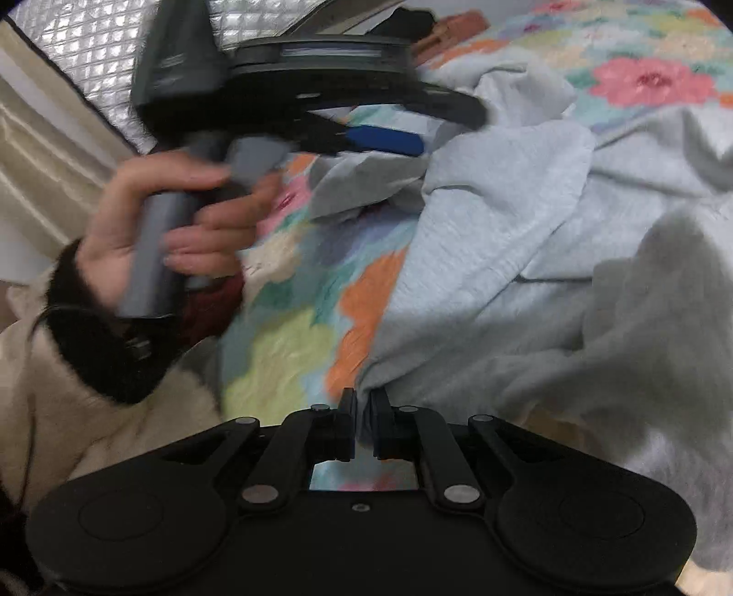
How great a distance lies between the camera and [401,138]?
22.6 centimetres

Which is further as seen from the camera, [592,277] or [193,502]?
[592,277]

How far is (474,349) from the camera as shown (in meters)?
0.167

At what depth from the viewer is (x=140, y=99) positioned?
0.102m

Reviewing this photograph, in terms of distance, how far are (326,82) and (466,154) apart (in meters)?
0.091

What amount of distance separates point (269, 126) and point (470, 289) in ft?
0.434

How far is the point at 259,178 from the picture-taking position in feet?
0.540

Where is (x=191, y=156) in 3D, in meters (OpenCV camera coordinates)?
(-0.083, -0.083, 0.141)

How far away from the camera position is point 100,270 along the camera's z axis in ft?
0.511

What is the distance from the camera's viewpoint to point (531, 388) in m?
0.125

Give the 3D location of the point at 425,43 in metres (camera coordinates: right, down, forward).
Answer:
(0.160, -0.675, 0.616)

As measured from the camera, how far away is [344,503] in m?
0.057

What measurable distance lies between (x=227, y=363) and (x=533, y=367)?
0.322 meters

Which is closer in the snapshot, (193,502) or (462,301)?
(193,502)

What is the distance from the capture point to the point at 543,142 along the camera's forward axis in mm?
164

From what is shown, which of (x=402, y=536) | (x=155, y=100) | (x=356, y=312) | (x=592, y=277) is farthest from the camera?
(x=356, y=312)

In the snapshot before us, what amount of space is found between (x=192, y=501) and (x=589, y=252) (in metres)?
0.189

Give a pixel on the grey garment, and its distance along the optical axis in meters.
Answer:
(527, 257), 0.162 meters
